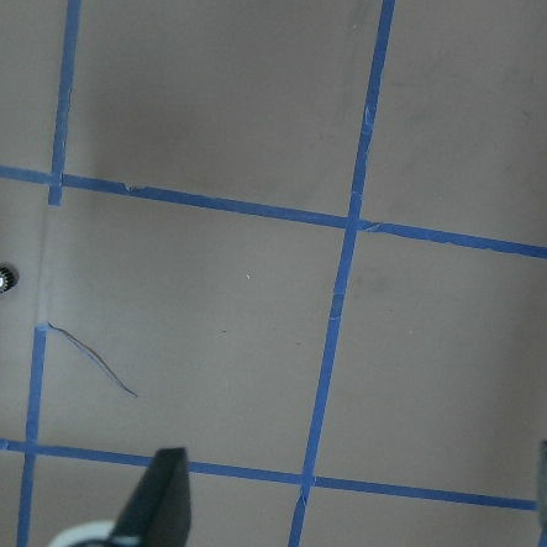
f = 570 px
Q1. What's the planar correction from the current tool axis to the small toothed bearing gear? I need it in inches.
A1. left by 10.7 inches, then up by 0.0 inches

Q2. Forward gap along the gripper's axis between gripper tips and the small toothed bearing gear? I need it in inches.
A2. 12.2 inches

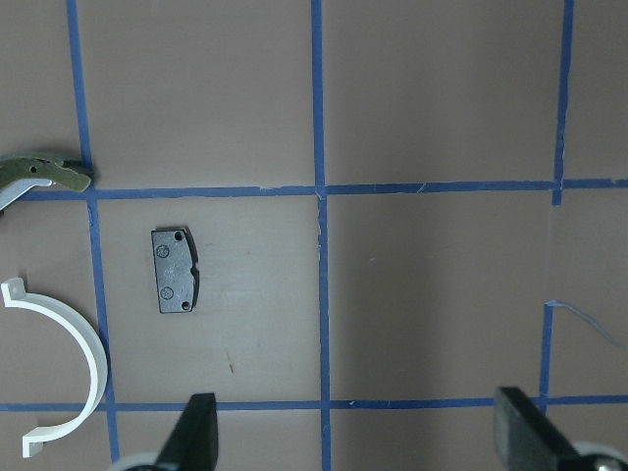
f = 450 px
Q3. What's the planar correction from the current tool axis to the olive-green curved brake shoe? I need it in inches.
A3. left by 12.0 inches, then up by 3.5 inches

Q4. Forward gap along the gripper's axis between gripper tips and the olive-green curved brake shoe? I need it in inches.
A4. 11.8 inches

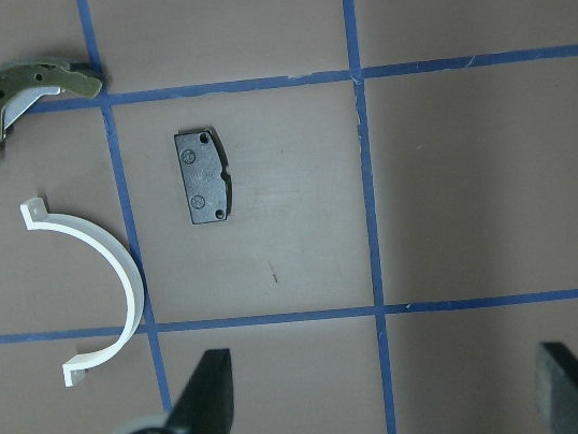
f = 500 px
Q5. What's the planar correction from the current tool axis to the olive-green curved brake shoe? I need it in inches.
A5. left by 11.9 inches, then up by 4.4 inches

Q6. Forward gap along the gripper's axis between gripper tips and the olive-green curved brake shoe? I need it in inches.
A6. 11.8 inches

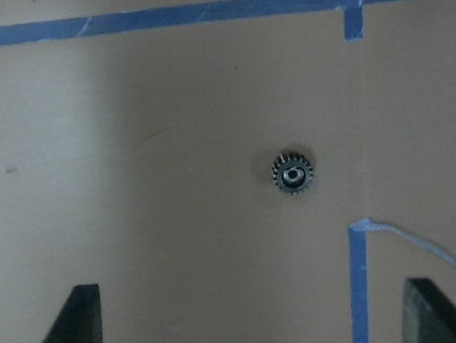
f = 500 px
Q7. What's the planar correction from the current tool axis to the bearing gear? I need it in inches.
A7. right by 1.2 inches, then up by 0.5 inches

Q8. Forward gap along the gripper's axis between gripper tips and the bearing gear? I need it in inches.
A8. 4.5 inches

